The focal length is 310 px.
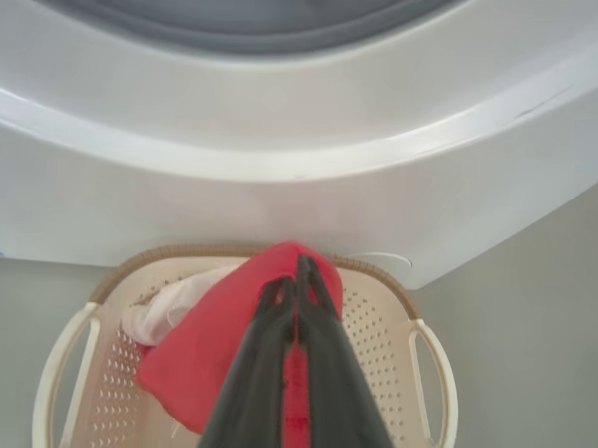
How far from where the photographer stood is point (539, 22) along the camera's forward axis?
0.523 ft

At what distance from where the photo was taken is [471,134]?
0.206 meters

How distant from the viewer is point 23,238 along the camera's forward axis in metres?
0.321

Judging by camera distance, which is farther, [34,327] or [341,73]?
[34,327]

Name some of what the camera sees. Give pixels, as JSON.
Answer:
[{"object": "red garment", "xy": [207, 354]}, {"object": "basket", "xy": [435, 374]}]

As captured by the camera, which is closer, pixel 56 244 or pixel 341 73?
pixel 341 73

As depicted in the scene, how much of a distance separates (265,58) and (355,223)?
6.89 inches

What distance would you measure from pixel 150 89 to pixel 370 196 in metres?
0.183

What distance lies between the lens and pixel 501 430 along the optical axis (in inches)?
16.82

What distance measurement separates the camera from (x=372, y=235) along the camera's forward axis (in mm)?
326

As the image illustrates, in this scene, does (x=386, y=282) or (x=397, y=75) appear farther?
(x=386, y=282)

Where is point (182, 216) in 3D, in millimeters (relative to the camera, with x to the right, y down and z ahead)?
(-109, -7, 285)

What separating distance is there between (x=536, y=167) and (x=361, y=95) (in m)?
0.153

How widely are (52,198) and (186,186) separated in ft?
0.406

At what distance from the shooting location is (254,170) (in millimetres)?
237

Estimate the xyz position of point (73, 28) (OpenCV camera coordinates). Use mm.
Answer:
(-122, -106, 161)

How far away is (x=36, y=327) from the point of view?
1.120 ft

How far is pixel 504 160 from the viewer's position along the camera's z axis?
228mm
